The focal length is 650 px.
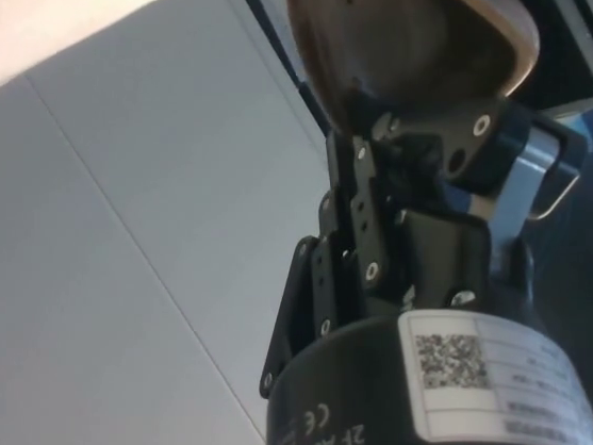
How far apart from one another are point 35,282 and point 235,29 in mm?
558

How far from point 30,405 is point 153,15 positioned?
706 millimetres

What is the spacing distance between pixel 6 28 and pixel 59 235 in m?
0.737

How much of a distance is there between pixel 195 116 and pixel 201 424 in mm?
551

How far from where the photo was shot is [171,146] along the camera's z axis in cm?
112.0

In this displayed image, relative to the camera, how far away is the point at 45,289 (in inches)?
43.90

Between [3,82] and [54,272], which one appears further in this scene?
[54,272]

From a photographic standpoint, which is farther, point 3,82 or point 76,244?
point 76,244

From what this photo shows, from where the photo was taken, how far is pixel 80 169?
110.0 cm

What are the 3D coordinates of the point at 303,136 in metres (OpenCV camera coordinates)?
(0.013, -0.154, 1.158)

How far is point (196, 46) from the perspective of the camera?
1.108m

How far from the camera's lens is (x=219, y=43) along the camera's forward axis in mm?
1119

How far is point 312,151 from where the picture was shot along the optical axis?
3.811ft

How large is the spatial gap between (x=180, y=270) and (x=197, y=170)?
7.05 inches

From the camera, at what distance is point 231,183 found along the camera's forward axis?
1.141 metres

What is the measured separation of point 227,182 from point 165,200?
11.2 centimetres

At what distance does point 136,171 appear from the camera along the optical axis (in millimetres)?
1114

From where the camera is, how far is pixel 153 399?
1154 millimetres

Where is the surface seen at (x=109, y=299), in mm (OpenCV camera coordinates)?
(-329, 135, 1131)

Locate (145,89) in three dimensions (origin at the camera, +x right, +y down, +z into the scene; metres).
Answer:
(-0.257, -0.226, 1.100)

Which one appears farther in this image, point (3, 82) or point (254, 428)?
point (254, 428)
